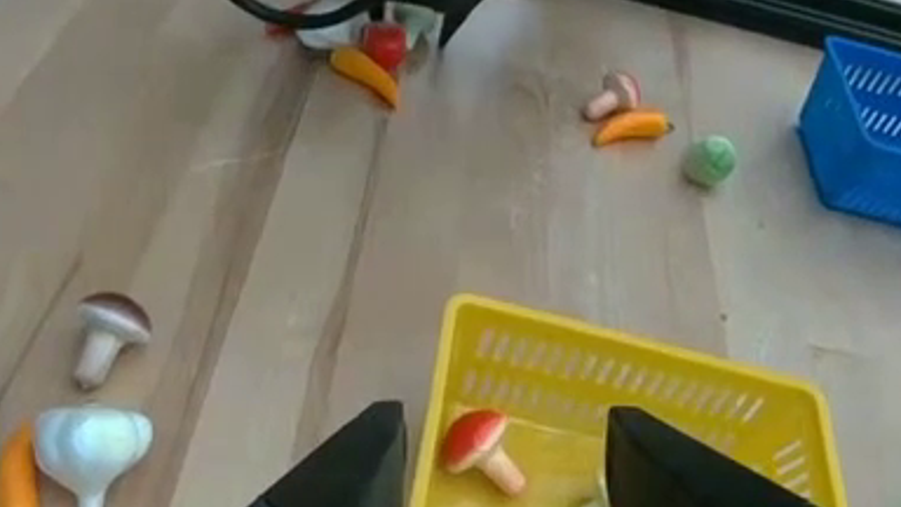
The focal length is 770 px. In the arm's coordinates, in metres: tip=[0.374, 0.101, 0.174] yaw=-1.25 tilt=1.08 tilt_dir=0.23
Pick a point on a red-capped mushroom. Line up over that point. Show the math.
Red-capped mushroom: at (618, 99)
Going straight down, the gripper lands: below the picture
Offset right in the picture ≈ 0.126 m
Offset up in the picture ≈ 0.343 m
Picture right, in the arm's axes = (cos(yaw), sin(yaw)) = (cos(-1.25), sin(-1.25)) = (0.315, -0.949)
Picture up, in the arm's axes = (-sin(yaw), cos(yaw)) = (0.949, 0.315)
Move = offset right × picture right + offset up × picture up = 0.126 × (0.315, -0.949) + 0.343 × (0.949, 0.315) = (0.365, -0.012) m
Target = tip + move = (0.374, 0.101) + (0.365, -0.012) = (0.739, 0.089) m
Length of the move = √(0.365² + (-0.012)²) = 0.365 m
Lined up before moving (within 0.02 m)? 0.365 ≥ 0.02, so no
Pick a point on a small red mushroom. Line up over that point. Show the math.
Small red mushroom: at (472, 440)
Going straight down, the gripper lands: below the picture
Offset right in the picture ≈ 0.027 m
Offset up in the picture ≈ 0.092 m
Picture right, in the arm's axes = (cos(yaw), sin(yaw)) = (cos(-1.25), sin(-1.25)) = (0.315, -0.949)
Picture up, in the arm's axes = (-sin(yaw), cos(yaw)) = (0.949, 0.315)
Move = offset right × picture right + offset up × picture up = 0.027 × (0.315, -0.949) + 0.092 × (0.949, 0.315) = (0.096, 0.003) m
Target = tip + move = (0.374, 0.101) + (0.096, 0.003) = (0.470, 0.104) m
Length of the move = √(0.096² + 0.003²) = 0.096 m
Lined up before moving (within 0.02 m)? 0.096 ≥ 0.02, so no
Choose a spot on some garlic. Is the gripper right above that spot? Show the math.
Garlic: at (92, 442)
Going straight down, the gripper lands: below the picture
Offset right in the picture ≈ -0.103 m
Offset up in the picture ≈ 0.072 m
Picture right, in the arm's axes = (cos(yaw), sin(yaw)) = (cos(-1.25), sin(-1.25)) = (0.315, -0.949)
Picture up, in the arm's axes = (-sin(yaw), cos(yaw)) = (0.949, 0.315)
Move = offset right × picture right + offset up × picture up = -0.103 × (0.315, -0.949) + 0.072 × (0.949, 0.315) = (0.036, 0.120) m
Target = tip + move = (0.374, 0.101) + (0.036, 0.120) = (0.410, 0.221) m
Length of the move = √(0.036² + 0.120²) = 0.125 m
Lined up (within 0.02 m)? 0.125 ≥ 0.02, so no
